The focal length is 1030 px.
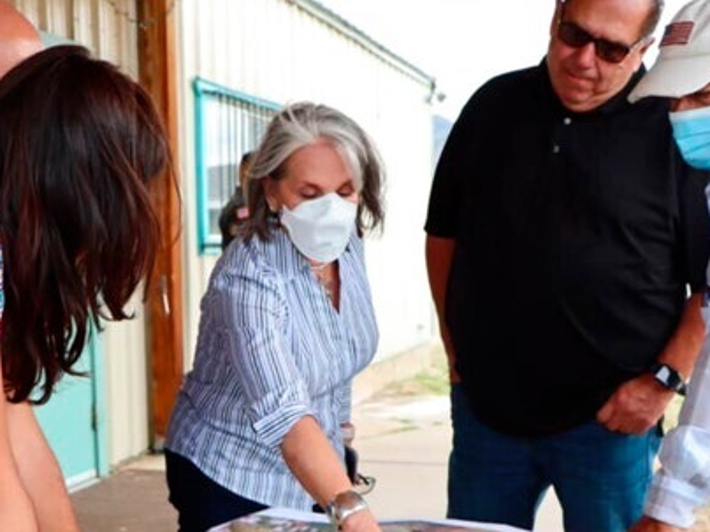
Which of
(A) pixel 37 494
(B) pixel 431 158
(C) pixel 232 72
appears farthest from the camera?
(B) pixel 431 158

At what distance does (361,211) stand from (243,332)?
0.46m

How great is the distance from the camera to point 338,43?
337 inches

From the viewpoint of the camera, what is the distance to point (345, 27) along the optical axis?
8.60 m

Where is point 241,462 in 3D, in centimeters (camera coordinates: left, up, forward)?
(21, -37, 193)

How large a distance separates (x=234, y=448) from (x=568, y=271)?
31.8 inches

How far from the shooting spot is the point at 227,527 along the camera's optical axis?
1.75 m

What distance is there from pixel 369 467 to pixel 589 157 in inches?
161

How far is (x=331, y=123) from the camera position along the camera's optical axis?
1.98m

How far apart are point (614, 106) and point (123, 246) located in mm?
1434

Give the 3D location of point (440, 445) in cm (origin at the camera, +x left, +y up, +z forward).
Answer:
(-56, -117, 678)

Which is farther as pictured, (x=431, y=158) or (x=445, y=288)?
(x=431, y=158)

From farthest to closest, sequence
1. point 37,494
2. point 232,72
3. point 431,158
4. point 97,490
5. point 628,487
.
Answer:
point 431,158 → point 232,72 → point 97,490 → point 628,487 → point 37,494

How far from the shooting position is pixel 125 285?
1147mm

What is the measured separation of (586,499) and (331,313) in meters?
0.70

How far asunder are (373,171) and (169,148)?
100cm

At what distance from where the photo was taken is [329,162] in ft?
6.52

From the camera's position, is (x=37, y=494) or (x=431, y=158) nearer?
(x=37, y=494)

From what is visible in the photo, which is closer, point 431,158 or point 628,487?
point 628,487

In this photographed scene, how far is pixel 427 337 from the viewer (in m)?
12.0

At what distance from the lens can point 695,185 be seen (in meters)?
2.21

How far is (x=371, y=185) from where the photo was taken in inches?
84.3

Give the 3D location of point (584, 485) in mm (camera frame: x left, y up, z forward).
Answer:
(-486, -467, 2214)
